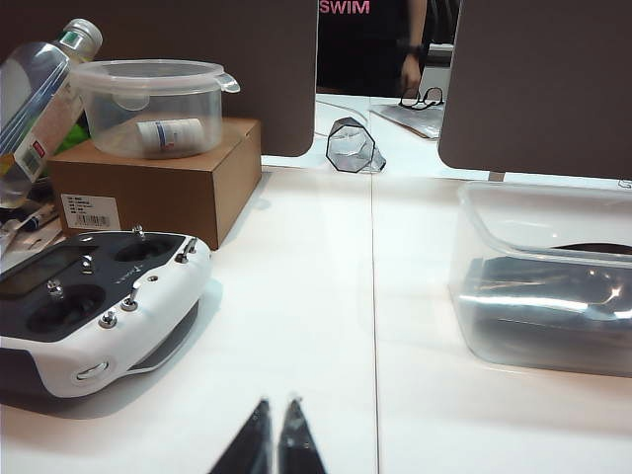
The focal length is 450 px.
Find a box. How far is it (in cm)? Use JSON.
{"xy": [196, 195], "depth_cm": 44.7}
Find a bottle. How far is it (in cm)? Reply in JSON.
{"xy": [40, 106], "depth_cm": 44.6}
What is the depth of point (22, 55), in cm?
45.3
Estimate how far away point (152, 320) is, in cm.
29.8
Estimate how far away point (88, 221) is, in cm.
47.1
